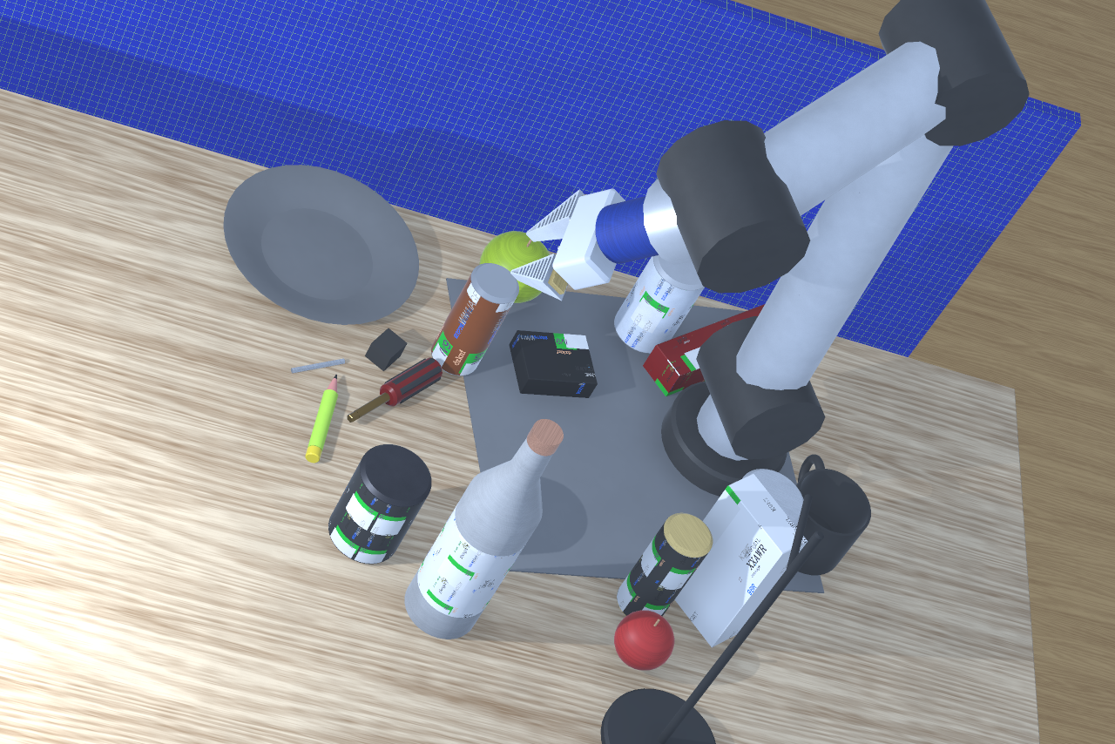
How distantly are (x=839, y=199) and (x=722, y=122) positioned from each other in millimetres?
302

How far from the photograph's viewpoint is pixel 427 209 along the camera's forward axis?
11.897ft

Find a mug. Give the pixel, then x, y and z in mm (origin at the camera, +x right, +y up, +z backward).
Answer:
[831, 514], at (295, -154, -3153)

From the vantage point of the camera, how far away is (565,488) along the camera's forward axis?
10.048 ft

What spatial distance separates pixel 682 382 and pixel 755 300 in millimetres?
557

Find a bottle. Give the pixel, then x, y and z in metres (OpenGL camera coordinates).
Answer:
(482, 539), at (-0.071, -0.159, -2.765)

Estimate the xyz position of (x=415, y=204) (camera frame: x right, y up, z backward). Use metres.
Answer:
(-0.176, 0.208, -3.620)

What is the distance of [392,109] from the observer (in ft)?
11.472

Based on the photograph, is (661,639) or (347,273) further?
(347,273)

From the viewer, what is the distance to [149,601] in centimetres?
278.8

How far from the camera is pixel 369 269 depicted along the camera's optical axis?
3.146m

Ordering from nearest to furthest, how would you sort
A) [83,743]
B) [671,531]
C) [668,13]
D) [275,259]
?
[83,743], [671,531], [275,259], [668,13]

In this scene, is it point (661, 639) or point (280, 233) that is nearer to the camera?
point (661, 639)

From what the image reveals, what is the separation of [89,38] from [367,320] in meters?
0.601

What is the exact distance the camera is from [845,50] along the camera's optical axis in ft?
11.122

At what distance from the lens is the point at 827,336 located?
297.1cm

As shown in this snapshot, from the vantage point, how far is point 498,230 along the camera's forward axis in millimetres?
3649

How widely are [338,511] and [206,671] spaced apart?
0.732 ft

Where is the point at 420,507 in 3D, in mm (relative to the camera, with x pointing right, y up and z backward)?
(-134, -132, -2859)
